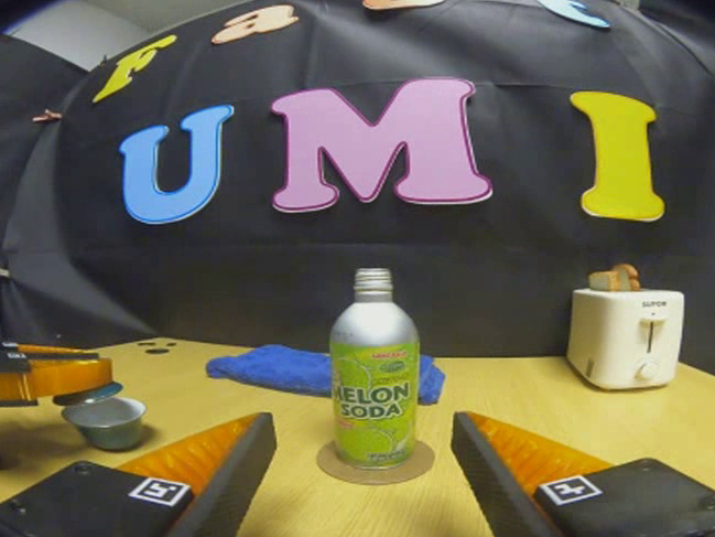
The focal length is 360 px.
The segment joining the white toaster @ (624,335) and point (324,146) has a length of 59.4 cm.
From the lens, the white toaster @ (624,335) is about 37.8 cm away.
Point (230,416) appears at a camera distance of 36.8 cm.
